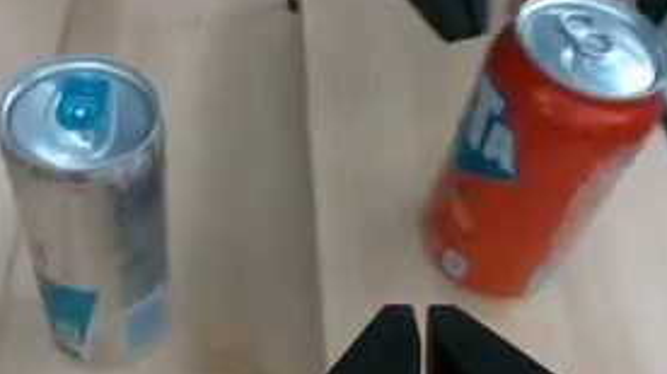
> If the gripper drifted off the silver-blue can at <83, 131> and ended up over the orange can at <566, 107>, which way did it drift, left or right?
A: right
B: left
A: right
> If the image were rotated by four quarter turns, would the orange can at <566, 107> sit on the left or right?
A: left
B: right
B: right
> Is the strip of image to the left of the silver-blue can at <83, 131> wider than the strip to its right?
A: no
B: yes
A: no
